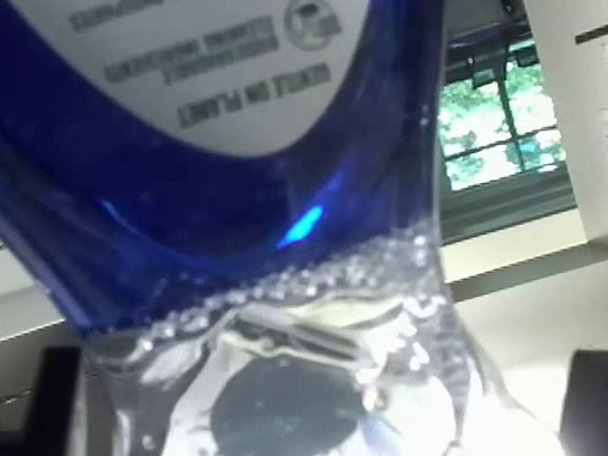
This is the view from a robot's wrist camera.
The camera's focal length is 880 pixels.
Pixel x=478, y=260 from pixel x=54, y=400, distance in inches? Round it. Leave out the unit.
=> 249
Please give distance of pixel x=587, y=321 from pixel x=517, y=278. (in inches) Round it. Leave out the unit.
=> 19
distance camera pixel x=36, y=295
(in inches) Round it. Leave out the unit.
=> 31
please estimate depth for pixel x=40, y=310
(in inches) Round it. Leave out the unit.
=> 30
